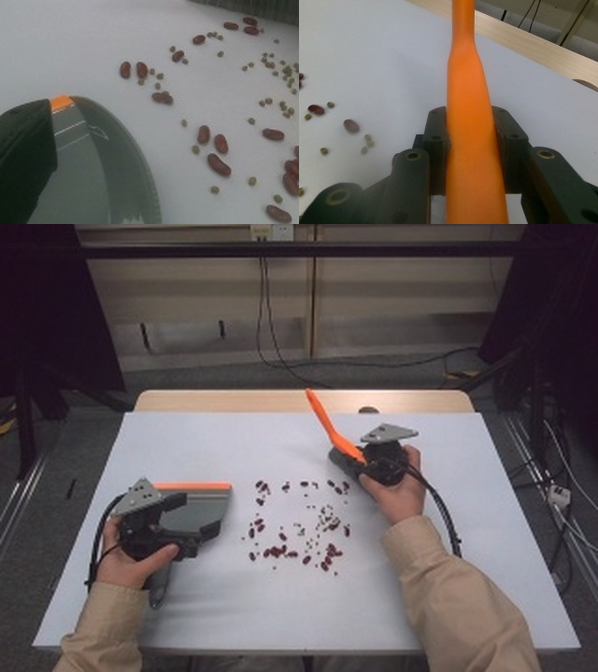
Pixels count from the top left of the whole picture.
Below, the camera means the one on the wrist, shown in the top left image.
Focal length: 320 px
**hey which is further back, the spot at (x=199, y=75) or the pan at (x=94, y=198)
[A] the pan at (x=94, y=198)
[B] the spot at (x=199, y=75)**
B

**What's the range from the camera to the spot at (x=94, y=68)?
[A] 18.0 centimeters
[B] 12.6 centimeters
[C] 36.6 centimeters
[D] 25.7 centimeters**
D

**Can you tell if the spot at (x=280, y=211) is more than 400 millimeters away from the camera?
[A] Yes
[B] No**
B

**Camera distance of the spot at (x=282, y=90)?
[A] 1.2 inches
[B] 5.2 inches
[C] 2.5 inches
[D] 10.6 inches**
D

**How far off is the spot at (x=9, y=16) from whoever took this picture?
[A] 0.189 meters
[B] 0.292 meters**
B

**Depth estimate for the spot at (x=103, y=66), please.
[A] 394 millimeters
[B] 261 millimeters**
B

